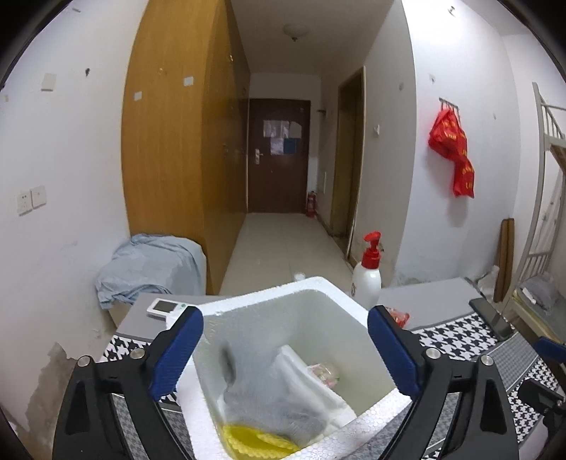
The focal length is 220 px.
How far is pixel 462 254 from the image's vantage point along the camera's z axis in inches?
54.25

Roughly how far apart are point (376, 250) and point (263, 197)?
3573 millimetres

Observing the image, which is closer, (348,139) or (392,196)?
(392,196)

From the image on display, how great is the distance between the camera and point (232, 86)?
5.499ft

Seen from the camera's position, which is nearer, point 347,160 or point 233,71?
point 233,71

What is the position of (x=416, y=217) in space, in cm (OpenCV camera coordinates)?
(86.0, -18.6, 122.4)

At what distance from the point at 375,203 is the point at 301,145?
2.27 m

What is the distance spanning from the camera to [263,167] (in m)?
3.53

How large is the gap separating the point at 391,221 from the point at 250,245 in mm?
1619

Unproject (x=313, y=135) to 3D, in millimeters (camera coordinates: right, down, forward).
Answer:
(502, -1887, 3348)

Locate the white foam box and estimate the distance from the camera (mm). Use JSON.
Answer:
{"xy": [283, 294], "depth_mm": 223}

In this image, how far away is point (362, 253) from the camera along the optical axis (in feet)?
6.32

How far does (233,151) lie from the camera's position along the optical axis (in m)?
2.17

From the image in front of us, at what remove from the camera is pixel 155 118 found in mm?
968

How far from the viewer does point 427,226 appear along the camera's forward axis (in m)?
1.25

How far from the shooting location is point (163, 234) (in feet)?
4.19

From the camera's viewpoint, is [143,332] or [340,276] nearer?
[143,332]

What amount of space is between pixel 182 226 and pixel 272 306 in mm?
1238
